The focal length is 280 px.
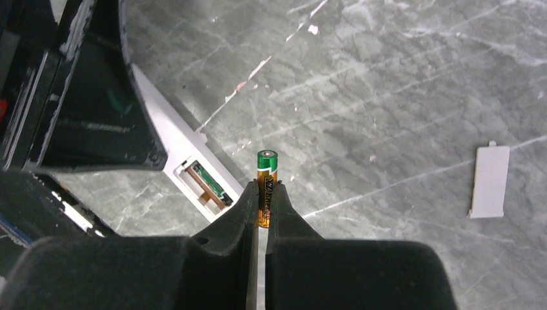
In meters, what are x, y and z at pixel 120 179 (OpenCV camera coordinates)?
(-0.143, 0.023, 0.252)

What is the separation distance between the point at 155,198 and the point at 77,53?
16.7 cm

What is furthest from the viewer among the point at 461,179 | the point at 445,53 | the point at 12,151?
the point at 461,179

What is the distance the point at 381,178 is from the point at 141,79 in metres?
0.214

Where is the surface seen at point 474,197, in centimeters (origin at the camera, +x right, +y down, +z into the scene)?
(16.3, 3.6, 23.0)

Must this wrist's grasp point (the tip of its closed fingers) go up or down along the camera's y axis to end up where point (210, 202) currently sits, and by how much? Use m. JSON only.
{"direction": "down", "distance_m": 0.025}

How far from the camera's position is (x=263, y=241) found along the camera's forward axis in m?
0.074

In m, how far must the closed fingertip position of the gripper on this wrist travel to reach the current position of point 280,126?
0.090

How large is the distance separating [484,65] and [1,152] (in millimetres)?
288

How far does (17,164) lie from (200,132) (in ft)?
0.439

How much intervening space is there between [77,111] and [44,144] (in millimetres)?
19

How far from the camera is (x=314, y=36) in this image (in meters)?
0.210

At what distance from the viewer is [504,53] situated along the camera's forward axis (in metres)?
0.204

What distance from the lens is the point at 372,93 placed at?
0.714 ft

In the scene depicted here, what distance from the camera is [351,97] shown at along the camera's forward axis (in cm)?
21.9

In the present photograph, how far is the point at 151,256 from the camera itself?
3.2cm

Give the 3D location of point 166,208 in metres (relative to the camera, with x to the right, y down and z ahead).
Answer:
(-0.103, 0.051, 0.256)

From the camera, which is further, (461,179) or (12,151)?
(461,179)

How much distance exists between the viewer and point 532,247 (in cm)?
24.0

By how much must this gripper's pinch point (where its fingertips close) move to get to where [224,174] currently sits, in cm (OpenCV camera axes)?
(-4.1, -0.1, 9.3)

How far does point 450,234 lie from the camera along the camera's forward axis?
0.243 meters

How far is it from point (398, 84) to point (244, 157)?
0.135 meters

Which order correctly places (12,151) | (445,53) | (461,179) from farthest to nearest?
(461,179) > (445,53) > (12,151)

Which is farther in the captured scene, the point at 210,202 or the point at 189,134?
the point at 210,202

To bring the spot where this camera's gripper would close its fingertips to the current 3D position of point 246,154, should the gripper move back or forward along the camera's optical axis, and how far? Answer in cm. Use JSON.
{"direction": "forward", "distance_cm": 8.8}

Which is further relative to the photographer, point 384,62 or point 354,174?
point 354,174

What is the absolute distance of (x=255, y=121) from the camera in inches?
9.04
